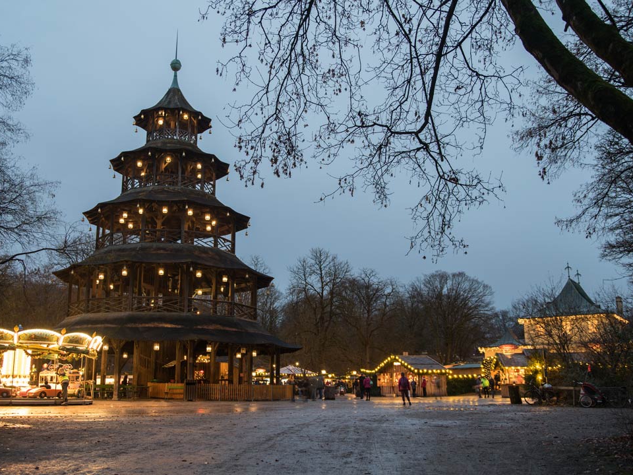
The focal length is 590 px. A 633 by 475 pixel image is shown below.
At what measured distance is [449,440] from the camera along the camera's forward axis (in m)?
11.6

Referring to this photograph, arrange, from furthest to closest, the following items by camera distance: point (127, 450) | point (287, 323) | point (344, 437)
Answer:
point (287, 323) → point (344, 437) → point (127, 450)

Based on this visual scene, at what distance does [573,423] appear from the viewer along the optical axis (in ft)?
51.1

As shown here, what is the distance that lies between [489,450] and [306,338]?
47.4 metres

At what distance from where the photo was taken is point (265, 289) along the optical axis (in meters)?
62.5

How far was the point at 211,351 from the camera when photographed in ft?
103

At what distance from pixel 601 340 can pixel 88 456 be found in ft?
72.3

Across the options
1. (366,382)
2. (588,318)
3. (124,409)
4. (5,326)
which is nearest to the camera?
(124,409)

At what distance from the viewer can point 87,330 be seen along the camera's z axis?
2961 centimetres

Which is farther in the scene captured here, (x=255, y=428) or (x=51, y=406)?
(x=51, y=406)

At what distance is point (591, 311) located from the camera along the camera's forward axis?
37915 millimetres

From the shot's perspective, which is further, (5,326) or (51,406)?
(5,326)

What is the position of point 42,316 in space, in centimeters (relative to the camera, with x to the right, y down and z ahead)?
(-2404, 697, 5092)

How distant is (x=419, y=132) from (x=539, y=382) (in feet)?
86.3

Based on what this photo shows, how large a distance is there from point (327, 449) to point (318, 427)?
447 centimetres

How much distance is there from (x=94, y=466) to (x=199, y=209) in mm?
27093

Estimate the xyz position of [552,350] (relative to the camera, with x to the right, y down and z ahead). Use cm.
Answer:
(1238, 594, 3173)

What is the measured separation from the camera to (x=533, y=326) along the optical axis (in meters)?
34.2

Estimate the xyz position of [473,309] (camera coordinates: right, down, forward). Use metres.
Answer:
(16.95, 7.73, 64.93)

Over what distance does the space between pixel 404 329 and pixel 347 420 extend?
53.5 metres

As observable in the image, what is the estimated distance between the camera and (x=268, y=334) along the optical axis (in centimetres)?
3409

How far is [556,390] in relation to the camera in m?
26.6
